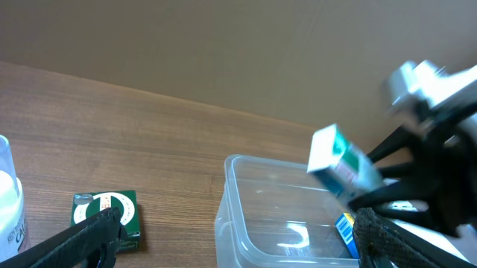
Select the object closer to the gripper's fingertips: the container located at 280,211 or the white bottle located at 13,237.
The white bottle.

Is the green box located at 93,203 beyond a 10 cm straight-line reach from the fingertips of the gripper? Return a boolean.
True

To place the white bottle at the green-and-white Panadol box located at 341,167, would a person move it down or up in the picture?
Up.

